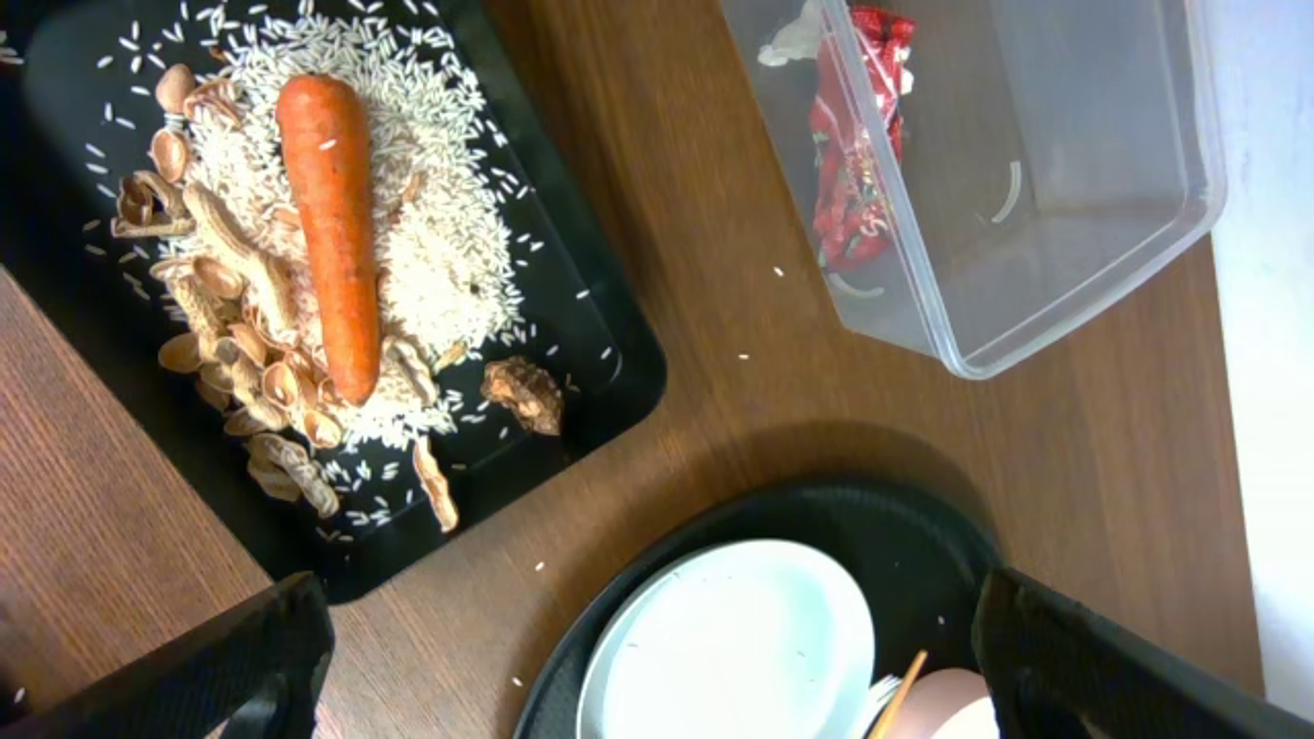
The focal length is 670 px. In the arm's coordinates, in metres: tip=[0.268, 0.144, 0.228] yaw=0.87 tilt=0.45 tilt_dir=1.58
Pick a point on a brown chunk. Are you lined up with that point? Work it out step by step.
Brown chunk: at (522, 389)
Where the gripper would land: (484, 363)
Error right in the image ≈ 0.015 m
Error up in the image ≈ -0.011 m
Image right, in the arm's axes = (cos(yaw), sin(yaw)) = (cos(0.87), sin(0.87)) = (0.645, 0.764)
Image up, in the arm's axes = (-sin(yaw), cos(yaw)) = (-0.764, 0.645)
Move = error right · image right + error up · image up = 0.015 · (0.645, 0.764) + (-0.011) · (-0.764, 0.645) = (0.018, 0.004) m
Target = tip + move = (0.268, 0.144) + (0.018, 0.004) = (0.286, 0.148) m
Length of the move = √(0.018² + 0.004²) = 0.018 m
Lined up (within 0.02 m)? 0.018 < 0.02, so yes
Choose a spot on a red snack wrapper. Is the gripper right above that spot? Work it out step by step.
Red snack wrapper: at (851, 218)
Where the gripper would land: (484, 363)
Error right in the image ≈ 0.163 m
Error up in the image ≈ 0.068 m
Image right, in the arm's axes = (cos(yaw), sin(yaw)) = (cos(0.87), sin(0.87)) = (0.645, 0.764)
Image up, in the arm's axes = (-sin(yaw), cos(yaw)) = (-0.764, 0.645)
Move = error right · image right + error up · image up = 0.163 · (0.645, 0.764) + 0.068 · (-0.764, 0.645) = (0.053, 0.168) m
Target = tip + move = (0.268, 0.144) + (0.053, 0.168) = (0.321, 0.312) m
Length of the move = √(0.053² + 0.168²) = 0.176 m
Lined up (within 0.02 m)? 0.176 ≥ 0.02, so no
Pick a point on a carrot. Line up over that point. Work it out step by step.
Carrot: at (321, 111)
Where the gripper would land: (484, 363)
Error right in the image ≈ -0.059 m
Error up in the image ≈ 0.103 m
Image right, in the arm's axes = (cos(yaw), sin(yaw)) = (cos(0.87), sin(0.87)) = (0.645, 0.764)
Image up, in the arm's axes = (-sin(yaw), cos(yaw)) = (-0.764, 0.645)
Move = error right · image right + error up · image up = -0.059 · (0.645, 0.764) + 0.103 · (-0.764, 0.645) = (-0.117, 0.021) m
Target = tip + move = (0.268, 0.144) + (-0.117, 0.021) = (0.151, 0.165) m
Length of the move = √((-0.117)² + 0.021²) = 0.119 m
Lined up before the move (within 0.02 m)? 0.119 ≥ 0.02, so no
